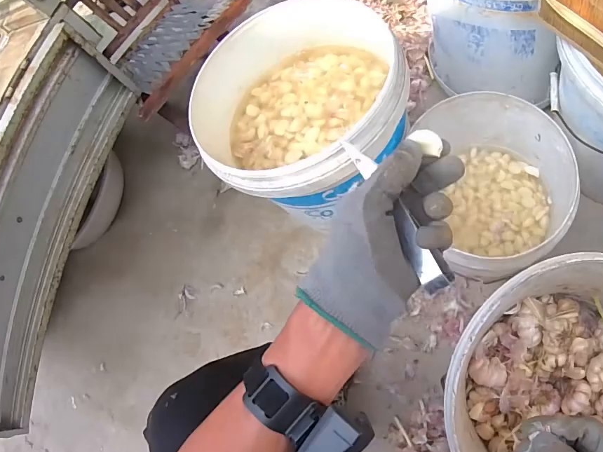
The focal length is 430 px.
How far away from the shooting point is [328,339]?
0.286 meters

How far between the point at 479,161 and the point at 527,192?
0.102 metres

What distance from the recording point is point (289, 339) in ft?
0.961

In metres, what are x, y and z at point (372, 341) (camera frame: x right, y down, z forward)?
(0.048, 0.080, 0.286)

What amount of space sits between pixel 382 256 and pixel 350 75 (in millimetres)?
470

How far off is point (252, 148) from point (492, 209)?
413mm

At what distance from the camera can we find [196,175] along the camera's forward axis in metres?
1.050

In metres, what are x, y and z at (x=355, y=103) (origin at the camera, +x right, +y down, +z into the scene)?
(0.077, -0.193, 0.652)

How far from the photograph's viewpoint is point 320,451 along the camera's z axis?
0.259 m

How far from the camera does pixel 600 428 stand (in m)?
0.237

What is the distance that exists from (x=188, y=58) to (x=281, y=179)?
1.577 ft

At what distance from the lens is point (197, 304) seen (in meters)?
0.942

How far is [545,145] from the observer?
57.9 cm

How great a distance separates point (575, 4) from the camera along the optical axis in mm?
371

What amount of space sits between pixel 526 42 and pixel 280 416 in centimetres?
65.7

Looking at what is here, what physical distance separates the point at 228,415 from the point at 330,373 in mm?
81

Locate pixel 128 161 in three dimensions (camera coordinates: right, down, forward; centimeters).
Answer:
(-50.7, -19.7, 117.4)

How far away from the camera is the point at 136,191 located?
1123 millimetres
